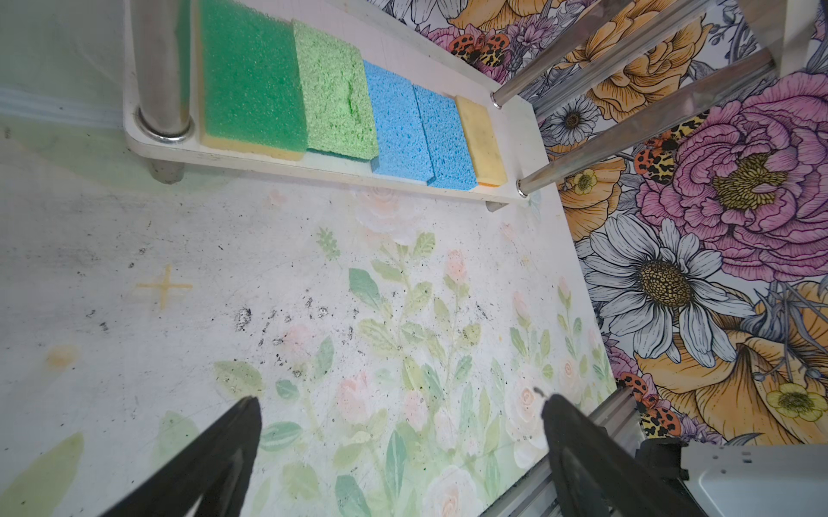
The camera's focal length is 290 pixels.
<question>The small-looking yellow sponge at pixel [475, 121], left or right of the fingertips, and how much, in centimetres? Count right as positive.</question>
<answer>10.7</answer>
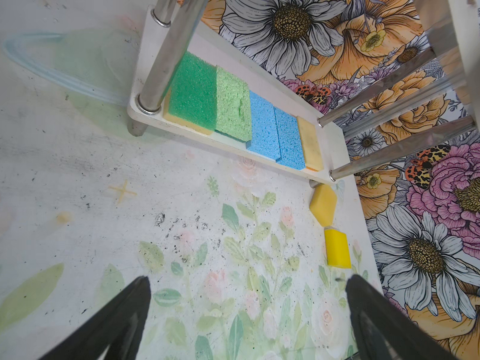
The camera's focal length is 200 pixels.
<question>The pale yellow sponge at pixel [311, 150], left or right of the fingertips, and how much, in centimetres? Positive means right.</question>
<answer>14.8</answer>
